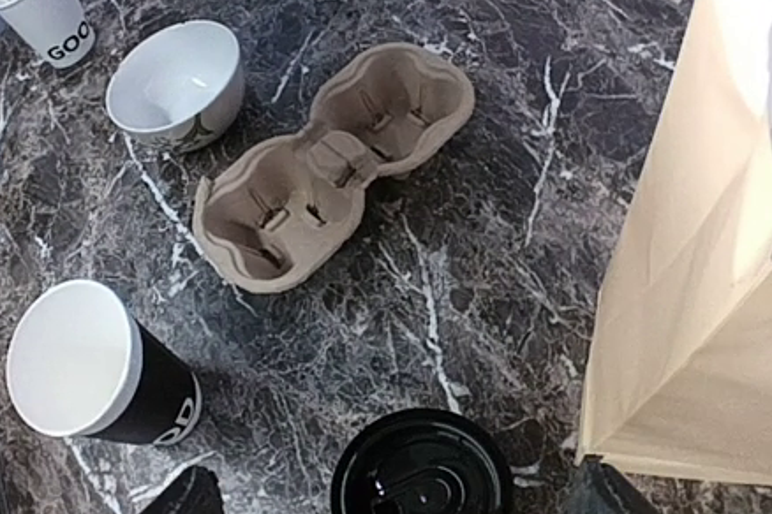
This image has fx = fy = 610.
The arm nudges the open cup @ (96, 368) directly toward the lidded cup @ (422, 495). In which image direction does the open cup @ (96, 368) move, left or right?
right
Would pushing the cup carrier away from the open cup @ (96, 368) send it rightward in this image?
yes
